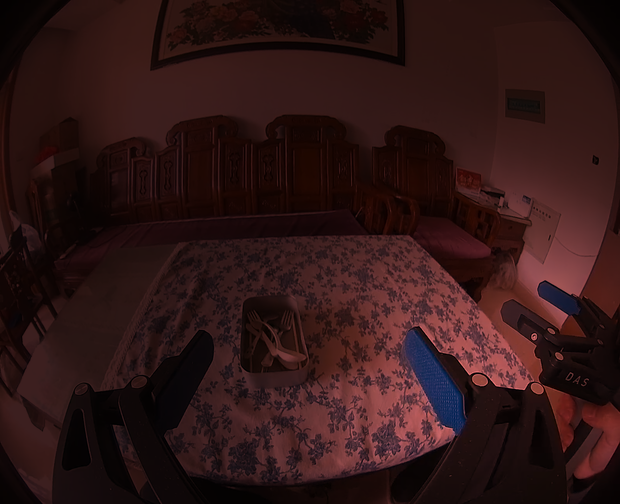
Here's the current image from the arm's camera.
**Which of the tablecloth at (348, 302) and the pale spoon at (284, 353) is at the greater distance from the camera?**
the tablecloth

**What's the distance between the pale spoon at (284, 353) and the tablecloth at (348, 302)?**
10.1 inches

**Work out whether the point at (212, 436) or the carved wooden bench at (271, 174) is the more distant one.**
the carved wooden bench at (271, 174)

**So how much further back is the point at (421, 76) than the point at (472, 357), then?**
31.1 inches

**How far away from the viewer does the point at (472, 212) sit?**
53.2 inches

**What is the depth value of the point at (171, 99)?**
45.2 inches

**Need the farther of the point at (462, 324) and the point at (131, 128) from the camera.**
the point at (131, 128)

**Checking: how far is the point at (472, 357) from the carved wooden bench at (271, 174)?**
56.3 inches

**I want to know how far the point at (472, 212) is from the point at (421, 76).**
43.1 inches

